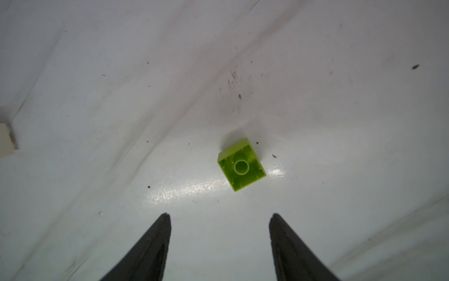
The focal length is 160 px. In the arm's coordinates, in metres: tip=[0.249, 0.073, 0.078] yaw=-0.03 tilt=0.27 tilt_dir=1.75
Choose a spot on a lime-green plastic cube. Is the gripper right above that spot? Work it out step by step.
Lime-green plastic cube: at (239, 163)
Spot straight below the gripper: (224, 173)
Offset right in the picture ≈ 0.014 m
Offset up in the picture ≈ 0.016 m
Picture right, in the arm's axes = (cos(yaw), sin(yaw)) = (cos(-0.03), sin(-0.03)) = (1.000, -0.030)
Picture up, in the arm's axes = (-sin(yaw), cos(yaw)) = (0.030, 1.000)
Move = offset right × picture right + offset up × picture up = 0.014 × (1.000, -0.030) + 0.016 × (0.030, 1.000) = (0.014, 0.016) m
New position = tip + move = (0.249, 0.073) + (0.014, 0.016) = (0.263, 0.089) m
Length of the move = √(0.014² + 0.016²) = 0.021 m
Lined up (within 0.02 m)? 0.021 ≥ 0.02, so no
